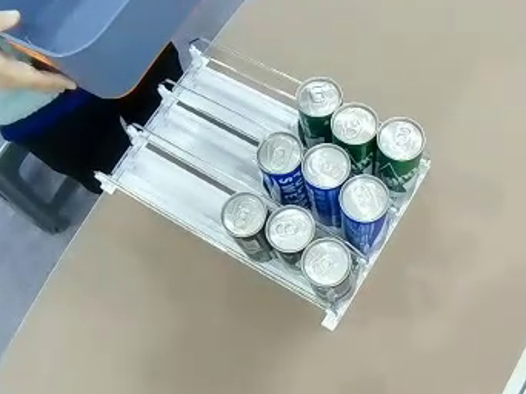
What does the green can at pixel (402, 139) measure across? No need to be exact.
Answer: Close to 5 centimeters.
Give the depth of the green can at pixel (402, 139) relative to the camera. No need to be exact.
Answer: Around 57 centimeters.
